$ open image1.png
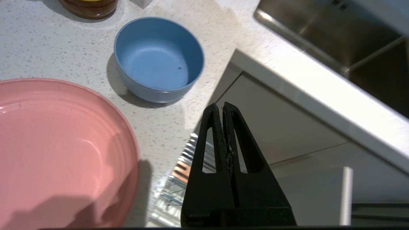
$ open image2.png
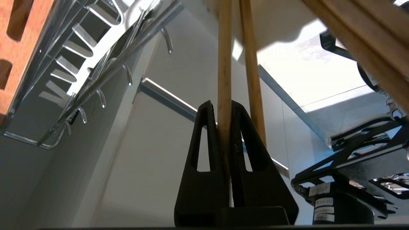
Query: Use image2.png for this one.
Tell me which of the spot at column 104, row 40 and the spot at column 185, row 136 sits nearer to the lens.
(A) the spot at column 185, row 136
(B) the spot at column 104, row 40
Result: (B) the spot at column 104, row 40
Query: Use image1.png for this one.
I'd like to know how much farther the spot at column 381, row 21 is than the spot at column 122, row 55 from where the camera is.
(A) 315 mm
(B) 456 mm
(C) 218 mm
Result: (A) 315 mm
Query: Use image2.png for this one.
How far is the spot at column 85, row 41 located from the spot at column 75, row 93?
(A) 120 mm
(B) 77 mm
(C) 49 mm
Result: (A) 120 mm
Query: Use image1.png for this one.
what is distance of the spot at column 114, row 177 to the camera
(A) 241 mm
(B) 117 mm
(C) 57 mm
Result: (A) 241 mm
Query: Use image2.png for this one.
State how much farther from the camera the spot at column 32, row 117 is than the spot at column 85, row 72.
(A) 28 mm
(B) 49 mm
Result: (B) 49 mm
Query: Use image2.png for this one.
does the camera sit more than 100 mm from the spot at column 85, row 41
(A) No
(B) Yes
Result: (B) Yes
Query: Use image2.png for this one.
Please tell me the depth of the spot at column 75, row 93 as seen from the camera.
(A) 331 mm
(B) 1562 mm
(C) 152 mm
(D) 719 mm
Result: (A) 331 mm
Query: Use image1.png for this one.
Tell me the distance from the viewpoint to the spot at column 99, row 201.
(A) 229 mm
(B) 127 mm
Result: (A) 229 mm
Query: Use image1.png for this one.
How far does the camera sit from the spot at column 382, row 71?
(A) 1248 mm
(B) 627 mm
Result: (B) 627 mm
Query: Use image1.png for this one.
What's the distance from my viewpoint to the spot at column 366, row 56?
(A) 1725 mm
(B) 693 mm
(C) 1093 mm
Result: (B) 693 mm
